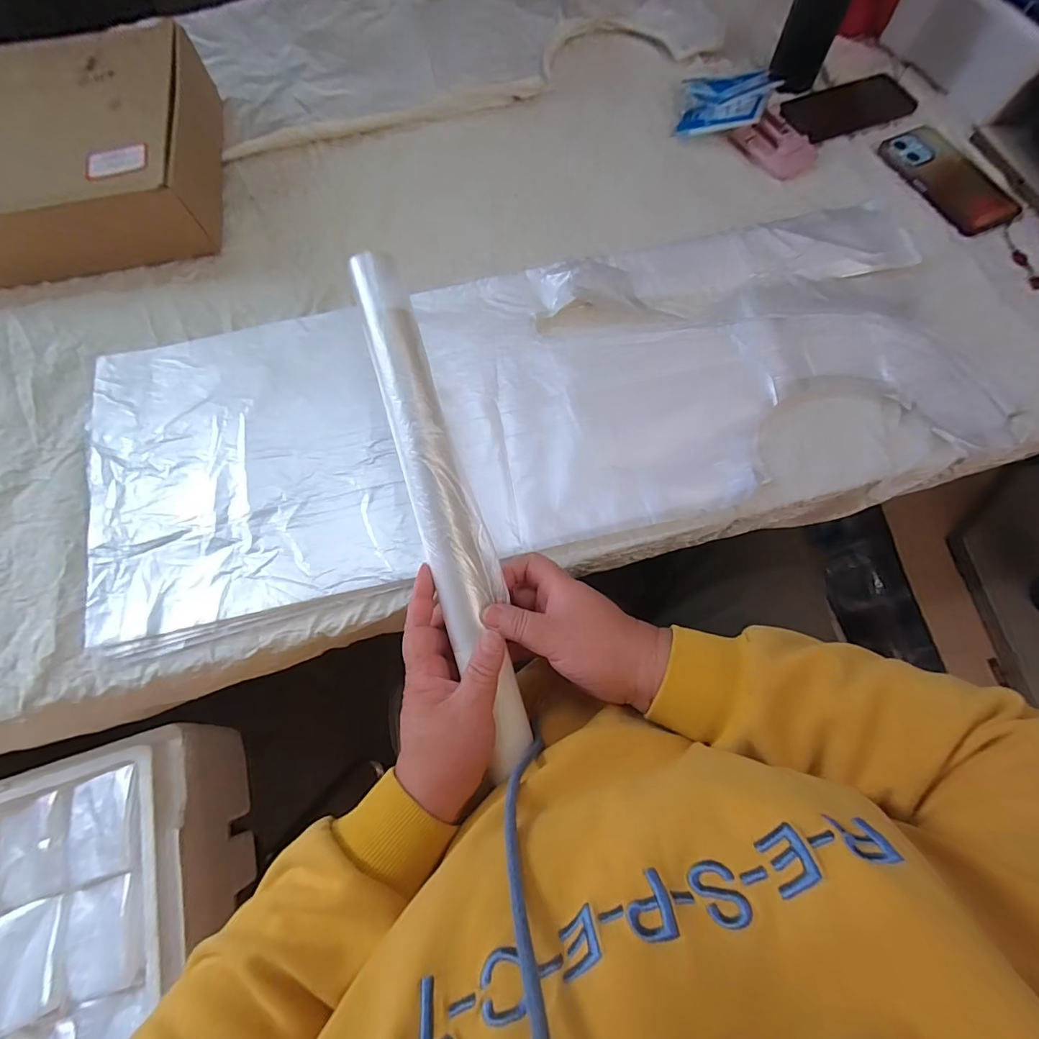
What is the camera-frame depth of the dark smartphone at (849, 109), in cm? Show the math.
Edges: (790, 125), (907, 91)
Physical size across the view ≈ 15.2 cm
Size in pixels = sqrt((907 - 790)^2 + (125 - 91)^2) = 122 px
Focal length ≈ 470 px
Depth = focal length * physical size / size in pixels = 470 * 15.2 / 122 = 58.6 cm
